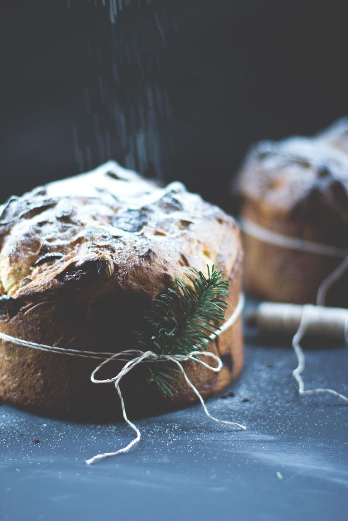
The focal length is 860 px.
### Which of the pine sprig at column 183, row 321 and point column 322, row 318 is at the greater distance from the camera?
point column 322, row 318

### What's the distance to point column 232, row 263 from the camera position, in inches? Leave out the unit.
21.9

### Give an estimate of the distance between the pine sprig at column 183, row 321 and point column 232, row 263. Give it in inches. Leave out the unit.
2.9

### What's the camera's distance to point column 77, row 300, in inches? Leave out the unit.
19.4

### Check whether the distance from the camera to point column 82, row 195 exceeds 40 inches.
no

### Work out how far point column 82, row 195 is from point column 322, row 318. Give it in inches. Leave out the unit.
8.1

